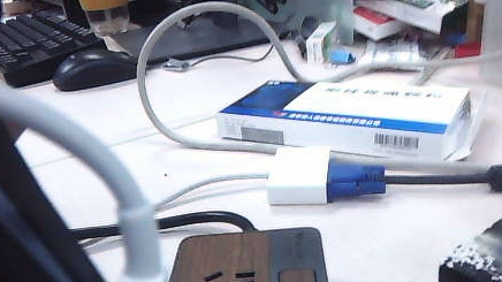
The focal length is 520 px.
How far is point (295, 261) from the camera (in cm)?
23.7
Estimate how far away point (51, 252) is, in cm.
6.6
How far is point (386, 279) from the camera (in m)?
0.27
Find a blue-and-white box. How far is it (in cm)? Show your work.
Pixel: (377, 120)
Edges: (228, 106), (470, 126)
Apparent span = √((470 - 228)² + (126 - 106)²) = 243 px
Actual span ≈ 19.8 cm
Distance from the camera = focal length · actual span / apparent span = 520 · 19.8 / 243 = 42.4 cm
